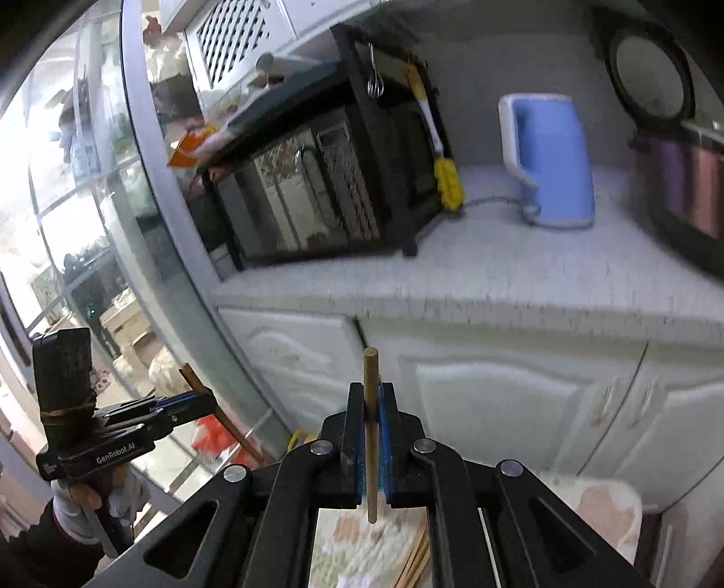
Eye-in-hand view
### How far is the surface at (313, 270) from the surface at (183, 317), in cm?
Approximately 43 cm.

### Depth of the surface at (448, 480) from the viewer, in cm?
Approximately 6 cm.

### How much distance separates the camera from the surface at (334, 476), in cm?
Approximately 7 cm.

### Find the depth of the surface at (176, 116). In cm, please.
Approximately 50 cm.

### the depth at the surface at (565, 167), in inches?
Approximately 13 in.

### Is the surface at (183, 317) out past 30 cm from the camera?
Yep.

